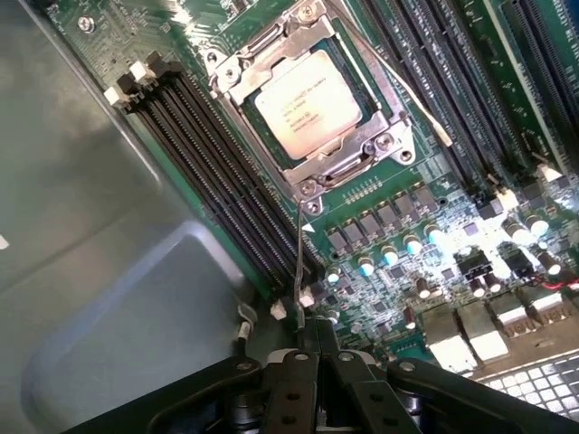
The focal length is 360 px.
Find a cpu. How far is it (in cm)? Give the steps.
Location: (307, 101)
Opposite edges: (271, 129), (345, 81)
Span in the image = sqrt((345 - 271)**2 + (129 - 81)**2) = 88 px
Actual span ~ 4.3 cm
Depth = focal length * actual span / span in the image = 360 * 4.3 / 88 = 17.6 cm
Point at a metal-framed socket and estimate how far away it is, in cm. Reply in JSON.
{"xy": [366, 149], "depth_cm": 18.2}
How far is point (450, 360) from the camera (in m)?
0.192
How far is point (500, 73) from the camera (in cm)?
14.7
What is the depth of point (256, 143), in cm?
19.3
